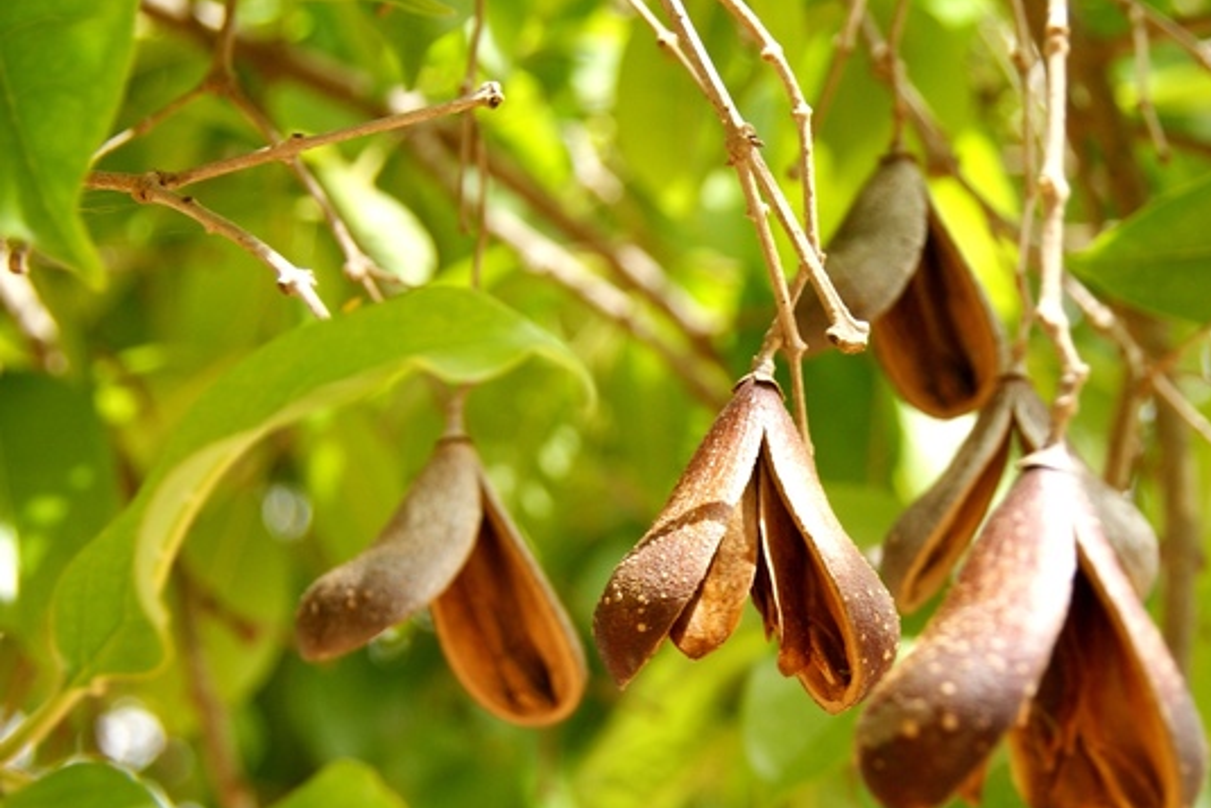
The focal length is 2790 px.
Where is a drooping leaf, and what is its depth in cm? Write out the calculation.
Location: (238, 419)
Edge pixels: (53, 619), (478, 293)
Apparent span = sqrt((478 - 53)**2 + (619 - 293)**2) = 536 px
True span ~ 5.7 cm
Distance from the camera = focal length * true span / apparent span = 2790 * 5.7 / 536 = 29.7 cm
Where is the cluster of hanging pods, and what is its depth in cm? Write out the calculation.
Location: (820, 591)
Edge pixels: (331, 571), (1139, 605)
Apparent span = sqrt((1139 - 331)**2 + (605 - 571)**2) = 809 px
True span ~ 8.2 cm
Distance from the camera = focal length * true span / apparent span = 2790 * 8.2 / 809 = 28.3 cm
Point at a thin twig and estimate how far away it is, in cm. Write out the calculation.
Location: (216, 227)
Edge pixels: (91, 173), (329, 315)
Apparent span = sqrt((329 - 91)**2 + (315 - 173)**2) = 277 px
True span ~ 3.2 cm
Distance from the camera = focal length * true span / apparent span = 2790 * 3.2 / 277 = 32.2 cm
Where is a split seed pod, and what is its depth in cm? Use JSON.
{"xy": [1042, 680], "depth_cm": 28.6}
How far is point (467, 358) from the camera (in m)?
0.29
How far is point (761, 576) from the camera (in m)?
0.29
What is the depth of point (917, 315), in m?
0.35
